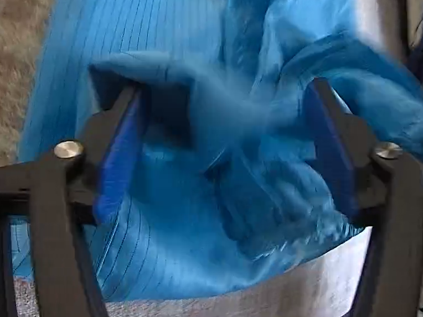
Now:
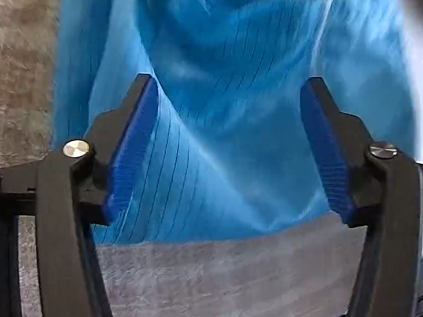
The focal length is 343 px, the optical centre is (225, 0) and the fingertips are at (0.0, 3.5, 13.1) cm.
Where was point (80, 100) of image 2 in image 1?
[58, 123]
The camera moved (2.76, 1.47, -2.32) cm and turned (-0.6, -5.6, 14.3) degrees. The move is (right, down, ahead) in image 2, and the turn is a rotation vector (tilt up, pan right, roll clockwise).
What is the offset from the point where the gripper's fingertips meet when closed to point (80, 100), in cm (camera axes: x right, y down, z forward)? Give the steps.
Same point in image 1: (58, 123)
Lens distortion: noticeable, but triangulation still works here
With the camera's turn undone = (58, 123) rotated by (0.6, 5.6, -14.3) degrees = (131, 146)
Parallax in x = 131 - 80 = 51 px
Pixels from centre = 131 - 225 = -94 px
Depth = (focal length · move right - pixels from centre · move ahead) / parallax = (343 · 2.76 - (-94) · (-2.32)) / 51 = (946.68 - 218.08) / 51 = 728.6 / 51 = 14.3 cm
Right of the camera ≈ -6.7 cm
Down from the camera ≈ 4.7 cm
From the fingertips = (right, down, depth) - fingertips = (-6.7, 4.7, 14.3) - (0.0, 3.5, 13.1) = (-6.7, 1.2, 1.2) cm
Between the fingers? no
